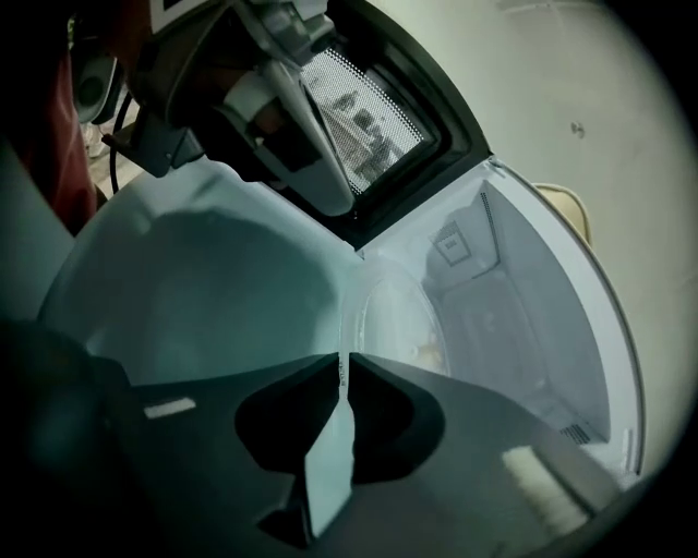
Q: Distance of the spot at (453, 161) from camera < 0.12 meters?
A: no
Q: What distance separates the spot at (468, 328) from the camera? Give it in meters.
A: 0.328
Q: How far from the camera would you say the spot at (329, 193) is? Give it in meters.
A: 0.105
